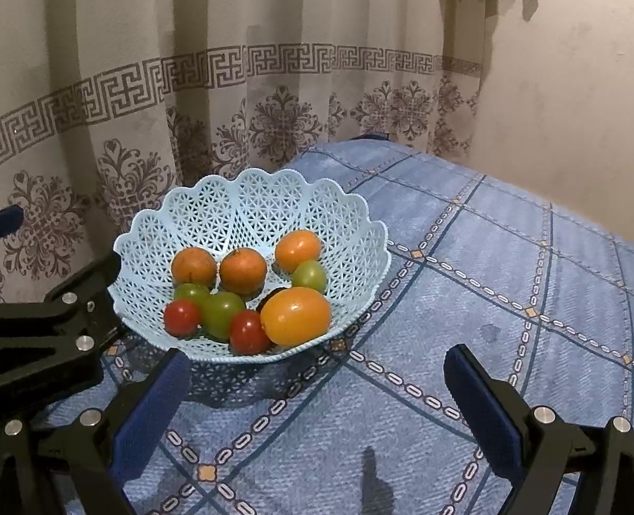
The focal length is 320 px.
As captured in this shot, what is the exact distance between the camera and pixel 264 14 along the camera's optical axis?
1.181 feet

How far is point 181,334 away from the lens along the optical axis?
19.8cm

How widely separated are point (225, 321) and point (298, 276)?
0.222 feet

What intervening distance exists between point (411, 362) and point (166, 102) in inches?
15.69

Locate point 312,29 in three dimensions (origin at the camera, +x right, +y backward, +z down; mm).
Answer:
(-7, -389, -343)

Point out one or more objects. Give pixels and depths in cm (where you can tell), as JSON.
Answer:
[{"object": "larger oval orange-yellow fruit", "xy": [294, 315], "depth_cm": 17.9}, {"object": "blue checked cloth", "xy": [500, 290], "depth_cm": 26.4}, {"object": "plain wall", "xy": [603, 72]}, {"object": "pale blue lattice basket", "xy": [247, 202], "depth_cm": 31.6}]

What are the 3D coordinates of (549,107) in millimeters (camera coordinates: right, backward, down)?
(751, -740, -488)

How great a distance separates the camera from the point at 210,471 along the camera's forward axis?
149 millimetres

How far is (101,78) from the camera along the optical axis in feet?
0.69

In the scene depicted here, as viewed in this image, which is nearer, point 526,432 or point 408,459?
point 526,432

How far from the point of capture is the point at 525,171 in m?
0.90

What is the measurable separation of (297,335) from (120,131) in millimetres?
256

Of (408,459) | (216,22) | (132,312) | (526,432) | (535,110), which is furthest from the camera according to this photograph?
(535,110)

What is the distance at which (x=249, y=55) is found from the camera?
0.40m

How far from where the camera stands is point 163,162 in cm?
30.0

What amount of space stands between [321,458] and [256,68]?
0.49 metres

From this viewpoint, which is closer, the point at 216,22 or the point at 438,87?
the point at 216,22

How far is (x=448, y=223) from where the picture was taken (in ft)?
1.10
